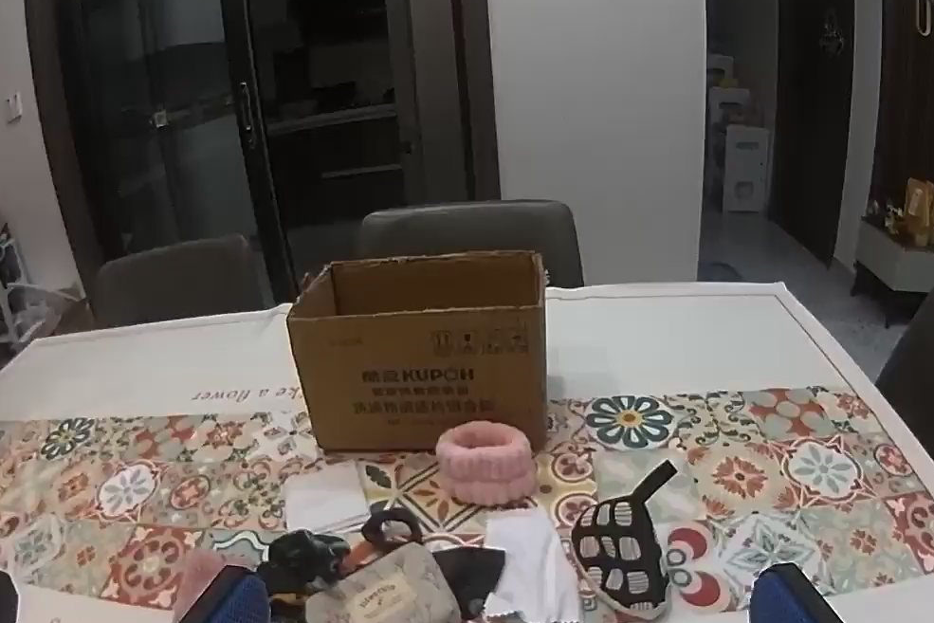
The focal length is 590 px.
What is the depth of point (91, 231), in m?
1.655
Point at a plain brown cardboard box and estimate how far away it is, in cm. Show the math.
Pixel: (408, 350)
Opposite edges: (293, 352), (545, 350)
Size in pixels = sqrt((545 - 293)**2 + (352 - 350)**2) = 252 px
Physical size ~ 22.4 cm
Distance = focal length * physical size / size in pixels = 590 * 22.4 / 252 = 52.4 cm
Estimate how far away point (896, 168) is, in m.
2.100
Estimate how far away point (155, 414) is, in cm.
65.0
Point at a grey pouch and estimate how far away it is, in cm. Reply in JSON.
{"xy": [393, 612], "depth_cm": 36.5}
